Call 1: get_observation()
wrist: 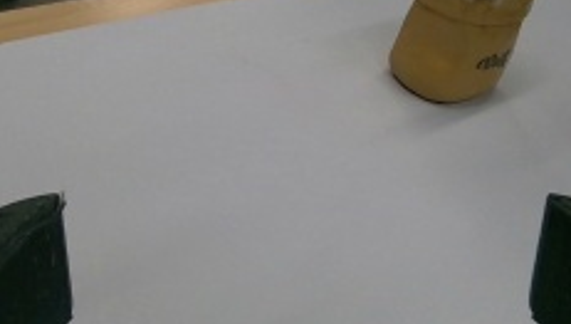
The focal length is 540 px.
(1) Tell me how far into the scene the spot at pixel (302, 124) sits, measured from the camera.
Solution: 35.0 cm
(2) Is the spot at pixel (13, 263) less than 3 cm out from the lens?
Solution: no
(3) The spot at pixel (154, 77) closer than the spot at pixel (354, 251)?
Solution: no
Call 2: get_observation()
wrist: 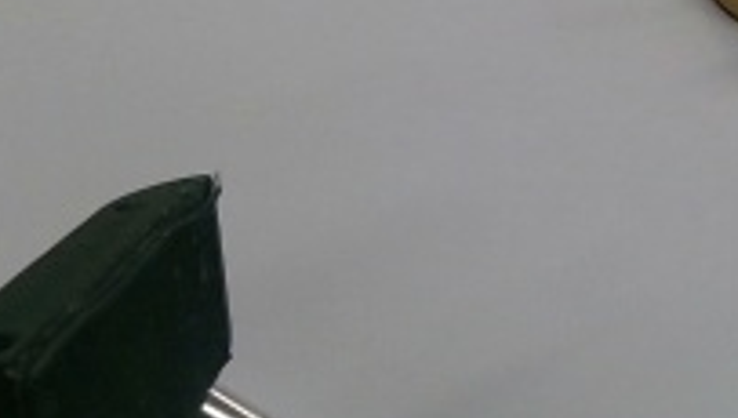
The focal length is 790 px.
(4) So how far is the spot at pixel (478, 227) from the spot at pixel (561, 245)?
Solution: 2.9 cm
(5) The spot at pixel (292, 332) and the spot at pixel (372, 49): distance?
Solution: 14.5 cm
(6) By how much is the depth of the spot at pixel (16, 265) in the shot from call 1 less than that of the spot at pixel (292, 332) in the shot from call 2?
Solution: 16.6 cm
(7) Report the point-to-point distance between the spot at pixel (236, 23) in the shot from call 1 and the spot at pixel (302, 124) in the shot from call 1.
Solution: 14.5 cm
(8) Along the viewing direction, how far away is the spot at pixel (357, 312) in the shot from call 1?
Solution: 24.2 cm
